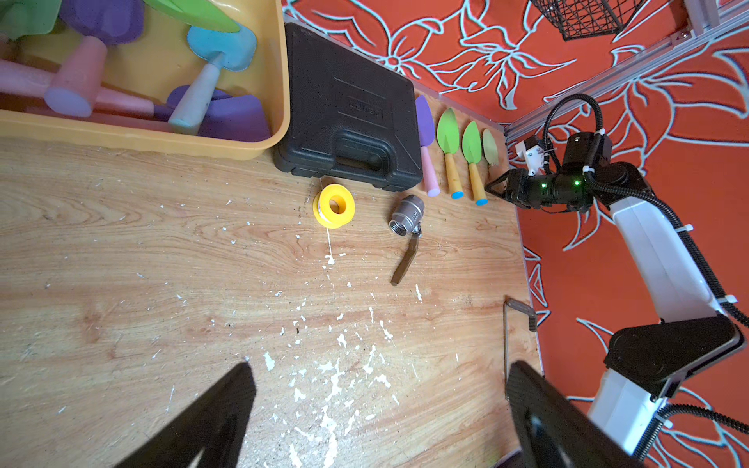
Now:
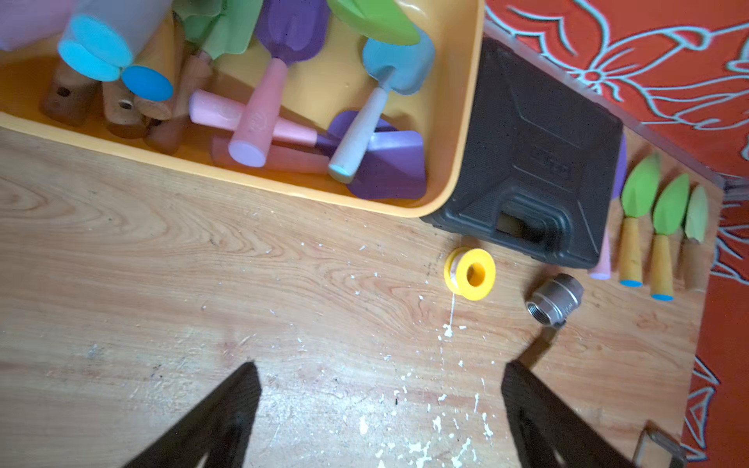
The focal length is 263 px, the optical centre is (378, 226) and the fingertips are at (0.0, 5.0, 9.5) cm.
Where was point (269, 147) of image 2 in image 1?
[94, 103]
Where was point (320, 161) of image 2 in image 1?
[161, 123]
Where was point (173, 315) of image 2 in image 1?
[5, 301]
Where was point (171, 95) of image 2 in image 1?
out of view
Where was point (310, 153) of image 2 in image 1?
[149, 120]
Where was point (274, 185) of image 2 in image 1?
[104, 129]
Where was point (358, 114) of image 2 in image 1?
[192, 84]
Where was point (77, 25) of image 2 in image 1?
out of view
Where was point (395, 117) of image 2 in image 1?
[231, 89]
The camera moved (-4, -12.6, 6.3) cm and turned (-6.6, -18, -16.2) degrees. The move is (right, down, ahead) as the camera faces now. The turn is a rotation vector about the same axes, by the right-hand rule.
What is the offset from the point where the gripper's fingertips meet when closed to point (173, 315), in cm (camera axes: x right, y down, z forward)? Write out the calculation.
Same point in image 1: (5, 301)
Lens distortion: small
Without the rotation = (5, 301) rotated by (6.6, 18, 16.2) degrees = (181, 187)
Shift in y = 187 − 315 = -128 px
Pixels from centre = 187 − 226 = -39 px
Depth = (focal length × move down − pixels from centre × move ahead) ÷ shift = (263 × (-12.6) − (-39) × 6.3) ÷ (-128) = (-3313.8 − (-245.7)) ÷ (-128) = -3068.1 ÷ (-128) = 24.0 cm
Right of the camera ≈ -18.8 cm
Down from the camera ≈ 7.6 cm
From the fingertips = (right, down, depth) − fingertips = (-18.8, 7.6, 24.0) − (0.0, 5.0, 9.5) = (-18.8, 2.6, 14.5) cm
Would closing now pinch that exact spot? no
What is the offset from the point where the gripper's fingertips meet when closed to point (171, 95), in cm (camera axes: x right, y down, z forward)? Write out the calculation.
Same point in image 1: out of view, so can't triangulate
Depth ≈ 18.0 cm
Right of the camera ≈ -14.3 cm
Down from the camera ≈ -8.4 cm
From the fingertips = (right, down, depth) − fingertips = (-14.3, -8.4, 18.0) − (0.0, 5.0, 9.5) = (-14.3, -13.4, 8.5) cm
Would closing now pinch that exact spot? no
